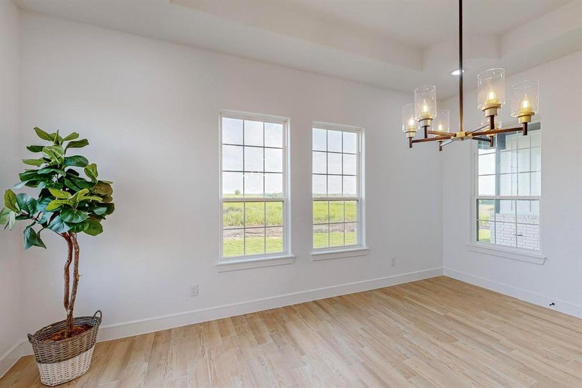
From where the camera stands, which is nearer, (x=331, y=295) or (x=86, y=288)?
(x=86, y=288)

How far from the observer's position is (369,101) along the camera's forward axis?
3846mm

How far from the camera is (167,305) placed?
276cm

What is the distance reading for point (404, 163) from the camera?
4.12 meters

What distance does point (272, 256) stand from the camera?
10.7 feet

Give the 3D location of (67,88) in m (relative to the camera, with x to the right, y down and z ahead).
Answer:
(-2.07, -0.98, 2.43)

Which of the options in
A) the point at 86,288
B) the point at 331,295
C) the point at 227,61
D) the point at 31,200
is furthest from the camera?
the point at 331,295

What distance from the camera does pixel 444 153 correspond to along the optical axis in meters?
4.46

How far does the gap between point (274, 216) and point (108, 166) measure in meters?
1.83

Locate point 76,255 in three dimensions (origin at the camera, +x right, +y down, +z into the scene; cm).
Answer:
(-170, 48, 207)

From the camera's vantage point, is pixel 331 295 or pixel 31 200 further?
pixel 331 295

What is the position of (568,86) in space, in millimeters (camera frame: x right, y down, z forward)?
(3221, -1250, 3037)

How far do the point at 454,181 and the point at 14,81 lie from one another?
550 centimetres

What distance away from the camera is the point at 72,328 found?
2.10 metres

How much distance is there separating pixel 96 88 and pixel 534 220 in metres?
5.30

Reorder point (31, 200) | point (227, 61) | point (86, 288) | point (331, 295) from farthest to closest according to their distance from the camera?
point (331, 295), point (227, 61), point (86, 288), point (31, 200)

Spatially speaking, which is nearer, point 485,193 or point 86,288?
point 86,288

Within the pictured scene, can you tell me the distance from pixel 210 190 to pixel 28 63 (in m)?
1.91

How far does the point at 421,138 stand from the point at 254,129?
2848 mm

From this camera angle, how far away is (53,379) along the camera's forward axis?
1928mm

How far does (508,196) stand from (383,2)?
3093 millimetres

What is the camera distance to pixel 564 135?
3084 mm

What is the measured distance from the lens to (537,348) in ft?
7.72
